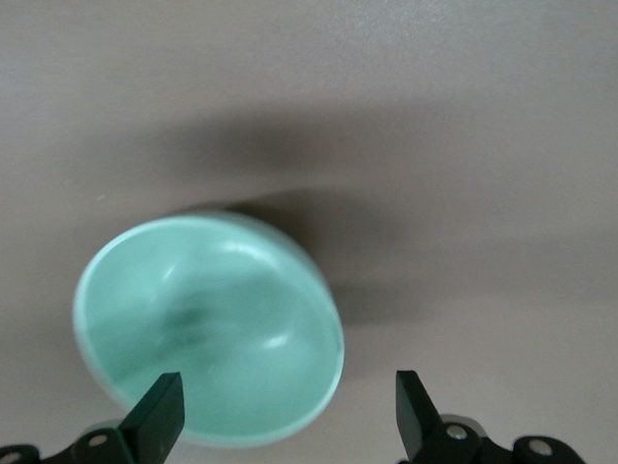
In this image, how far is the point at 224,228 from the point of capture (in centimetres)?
18.5

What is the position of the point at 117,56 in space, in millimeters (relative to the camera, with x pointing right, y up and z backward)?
(-94, 86, -194)

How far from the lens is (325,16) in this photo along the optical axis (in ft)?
0.58

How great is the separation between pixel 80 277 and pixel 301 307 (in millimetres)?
142

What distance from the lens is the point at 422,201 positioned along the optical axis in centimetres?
20.4

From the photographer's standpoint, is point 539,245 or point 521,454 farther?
point 539,245

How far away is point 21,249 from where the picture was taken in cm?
24.5

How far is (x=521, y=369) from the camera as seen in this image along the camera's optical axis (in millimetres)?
237

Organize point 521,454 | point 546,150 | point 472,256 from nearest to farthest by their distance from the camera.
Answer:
point 521,454
point 546,150
point 472,256

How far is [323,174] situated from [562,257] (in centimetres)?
13.5

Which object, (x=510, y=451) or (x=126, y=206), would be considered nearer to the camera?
(x=510, y=451)

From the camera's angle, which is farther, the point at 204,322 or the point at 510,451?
the point at 204,322

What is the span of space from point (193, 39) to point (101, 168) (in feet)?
0.29

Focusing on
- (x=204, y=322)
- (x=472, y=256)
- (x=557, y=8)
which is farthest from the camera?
(x=204, y=322)

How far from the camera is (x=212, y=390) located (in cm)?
23.7

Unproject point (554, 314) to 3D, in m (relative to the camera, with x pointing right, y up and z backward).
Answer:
(0.140, -0.047, -0.220)

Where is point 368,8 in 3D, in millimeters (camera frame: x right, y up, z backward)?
(26, 99, -174)

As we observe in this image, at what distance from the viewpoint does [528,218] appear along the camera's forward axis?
20.1cm

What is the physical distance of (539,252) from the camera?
0.21 metres

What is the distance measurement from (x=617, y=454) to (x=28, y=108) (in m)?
0.41

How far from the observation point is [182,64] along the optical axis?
0.19m

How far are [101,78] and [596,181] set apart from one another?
25.1 cm

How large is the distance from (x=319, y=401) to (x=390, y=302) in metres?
0.07
